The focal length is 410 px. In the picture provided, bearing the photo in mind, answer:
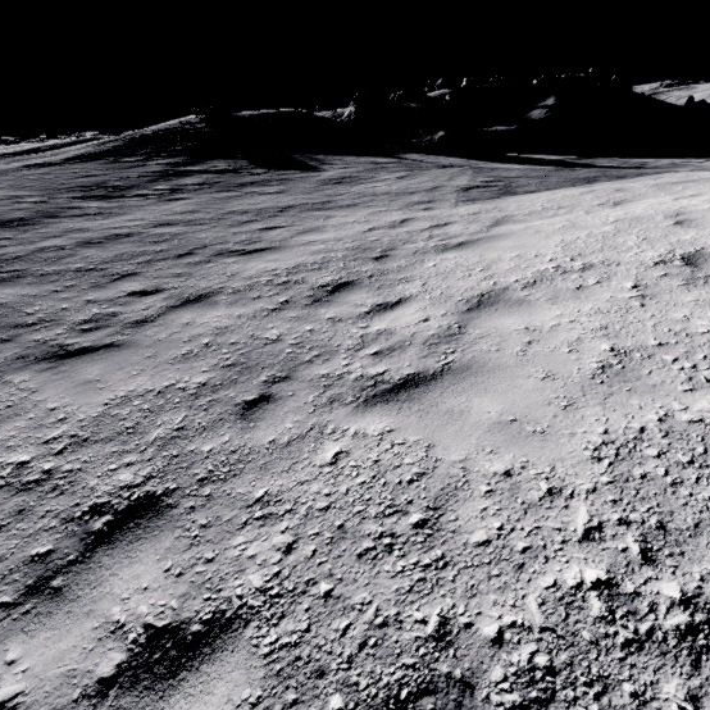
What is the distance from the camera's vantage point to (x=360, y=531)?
2388mm

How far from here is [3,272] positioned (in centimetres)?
772

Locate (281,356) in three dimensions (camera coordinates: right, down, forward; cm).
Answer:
(-80, 2, 443)

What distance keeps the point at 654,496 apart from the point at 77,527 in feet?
11.6

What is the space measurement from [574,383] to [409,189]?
438 inches

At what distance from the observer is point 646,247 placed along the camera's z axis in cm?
499

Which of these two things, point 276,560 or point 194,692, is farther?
point 276,560

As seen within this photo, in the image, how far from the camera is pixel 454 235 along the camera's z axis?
7.66 metres

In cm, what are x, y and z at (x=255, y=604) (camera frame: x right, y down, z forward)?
(-53, 132, 213)

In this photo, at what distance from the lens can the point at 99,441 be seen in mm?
3474

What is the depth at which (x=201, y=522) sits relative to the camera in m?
2.67

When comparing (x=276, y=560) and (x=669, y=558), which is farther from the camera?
(x=276, y=560)

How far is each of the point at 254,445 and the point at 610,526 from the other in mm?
2427

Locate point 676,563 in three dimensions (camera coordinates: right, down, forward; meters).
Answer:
(1.49, 0.97, 1.89)

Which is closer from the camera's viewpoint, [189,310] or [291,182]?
[189,310]

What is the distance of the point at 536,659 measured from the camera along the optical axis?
66.3 inches

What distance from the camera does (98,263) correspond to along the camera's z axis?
8019 millimetres

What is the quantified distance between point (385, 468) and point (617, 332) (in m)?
2.41

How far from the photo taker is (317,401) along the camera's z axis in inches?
145

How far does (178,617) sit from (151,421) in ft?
6.29

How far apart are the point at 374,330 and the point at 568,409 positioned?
2.34 meters

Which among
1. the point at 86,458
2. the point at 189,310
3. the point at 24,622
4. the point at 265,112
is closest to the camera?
the point at 24,622

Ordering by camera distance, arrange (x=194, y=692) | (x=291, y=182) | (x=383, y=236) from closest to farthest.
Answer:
(x=194, y=692)
(x=383, y=236)
(x=291, y=182)
